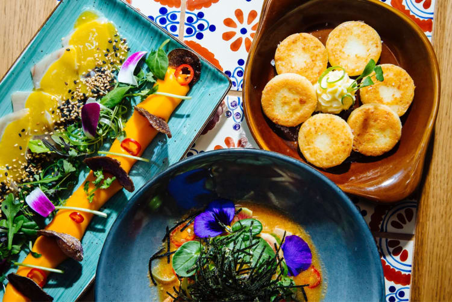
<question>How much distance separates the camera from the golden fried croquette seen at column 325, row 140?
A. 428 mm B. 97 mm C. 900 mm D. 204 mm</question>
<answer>A</answer>
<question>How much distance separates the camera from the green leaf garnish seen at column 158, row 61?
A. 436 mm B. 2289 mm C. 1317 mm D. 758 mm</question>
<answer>A</answer>
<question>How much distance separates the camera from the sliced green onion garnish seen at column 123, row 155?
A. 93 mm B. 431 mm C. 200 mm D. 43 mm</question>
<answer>B</answer>
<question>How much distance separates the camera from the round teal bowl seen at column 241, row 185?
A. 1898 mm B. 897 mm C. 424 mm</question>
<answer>C</answer>
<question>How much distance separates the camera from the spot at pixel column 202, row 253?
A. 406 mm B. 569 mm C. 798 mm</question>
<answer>A</answer>
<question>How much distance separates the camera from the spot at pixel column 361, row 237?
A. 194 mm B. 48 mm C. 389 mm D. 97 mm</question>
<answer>C</answer>
